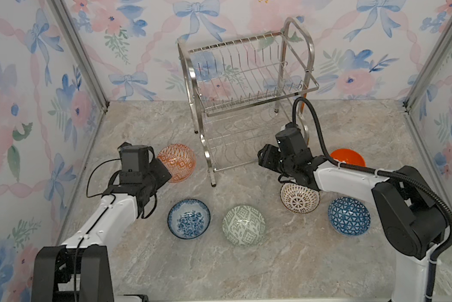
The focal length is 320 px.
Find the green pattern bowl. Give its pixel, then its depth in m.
(247, 230), 0.905 m
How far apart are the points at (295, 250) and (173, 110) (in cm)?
65.8
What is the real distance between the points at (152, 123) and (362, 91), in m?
0.799
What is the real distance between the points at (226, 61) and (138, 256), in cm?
69.2
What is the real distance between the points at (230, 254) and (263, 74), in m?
0.620
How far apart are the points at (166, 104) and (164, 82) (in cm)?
8.3
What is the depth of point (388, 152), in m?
1.086
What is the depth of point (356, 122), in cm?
117.2
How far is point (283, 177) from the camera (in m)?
0.873
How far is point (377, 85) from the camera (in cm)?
120.3
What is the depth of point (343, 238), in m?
0.898
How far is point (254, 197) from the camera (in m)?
0.980
